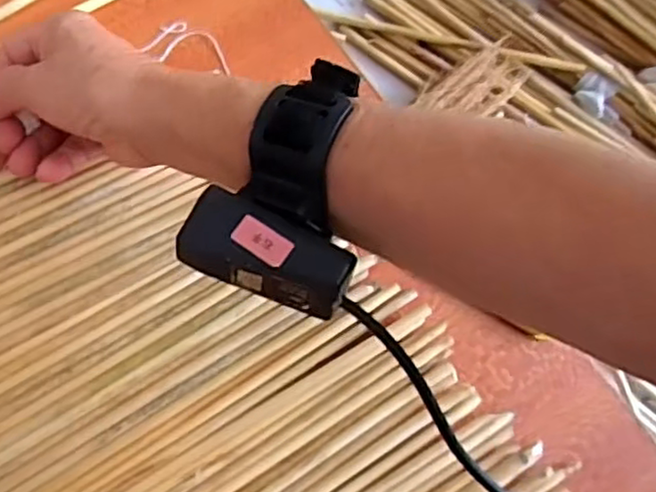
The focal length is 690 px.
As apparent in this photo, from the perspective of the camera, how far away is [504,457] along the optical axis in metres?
0.385

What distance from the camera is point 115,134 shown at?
1.049 ft

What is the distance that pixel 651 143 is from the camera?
0.770 m

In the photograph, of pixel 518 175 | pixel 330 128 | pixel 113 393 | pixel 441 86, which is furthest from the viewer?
pixel 441 86

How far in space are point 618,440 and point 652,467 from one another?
2.1 centimetres

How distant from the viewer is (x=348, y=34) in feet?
2.423

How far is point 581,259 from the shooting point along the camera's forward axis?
0.797 feet

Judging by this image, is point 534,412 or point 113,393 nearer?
point 113,393

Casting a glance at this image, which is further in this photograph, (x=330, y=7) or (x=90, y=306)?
(x=330, y=7)

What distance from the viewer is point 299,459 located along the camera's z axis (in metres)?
0.365

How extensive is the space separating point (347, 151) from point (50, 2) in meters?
0.268

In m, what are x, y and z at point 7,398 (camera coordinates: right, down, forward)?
(-0.168, 0.080, 0.337)

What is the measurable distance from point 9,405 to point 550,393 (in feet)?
0.955

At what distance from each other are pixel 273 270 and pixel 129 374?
128 millimetres

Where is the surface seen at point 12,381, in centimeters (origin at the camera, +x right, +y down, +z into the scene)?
(-16.8, 7.1, 34.0)

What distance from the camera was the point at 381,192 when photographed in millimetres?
273

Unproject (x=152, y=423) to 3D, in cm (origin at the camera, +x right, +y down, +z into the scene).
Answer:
(-9.3, 9.2, 35.2)

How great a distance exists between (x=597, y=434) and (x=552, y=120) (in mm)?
420

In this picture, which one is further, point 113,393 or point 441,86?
point 441,86

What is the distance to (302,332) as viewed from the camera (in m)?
0.382

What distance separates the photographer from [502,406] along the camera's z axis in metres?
0.405

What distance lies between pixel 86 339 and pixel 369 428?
0.157 m

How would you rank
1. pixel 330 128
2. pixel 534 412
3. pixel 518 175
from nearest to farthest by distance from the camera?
pixel 518 175
pixel 330 128
pixel 534 412
